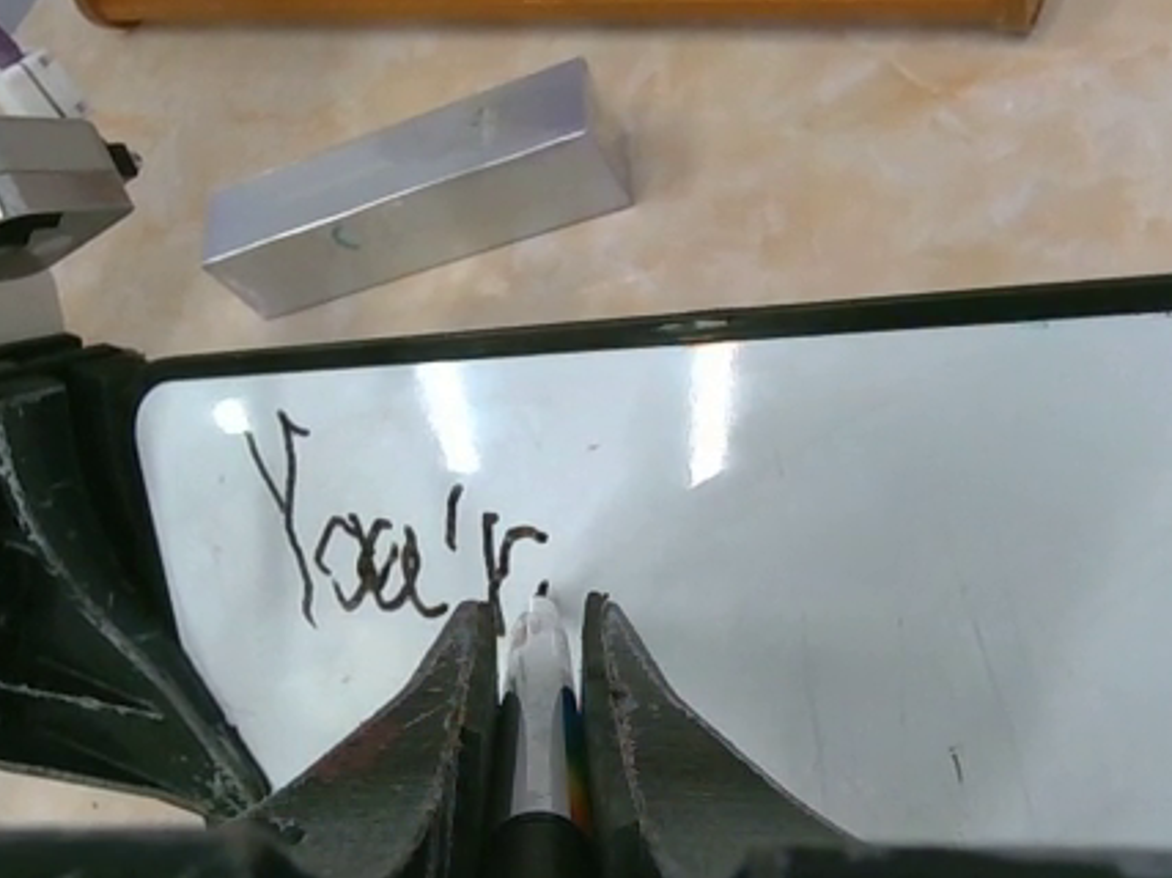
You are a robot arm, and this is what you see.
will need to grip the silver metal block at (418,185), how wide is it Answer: I'd put it at 55 millimeters.
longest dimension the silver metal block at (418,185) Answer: It's about 169 millimeters long.
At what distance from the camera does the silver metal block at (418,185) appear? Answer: About 393 millimeters from the camera.
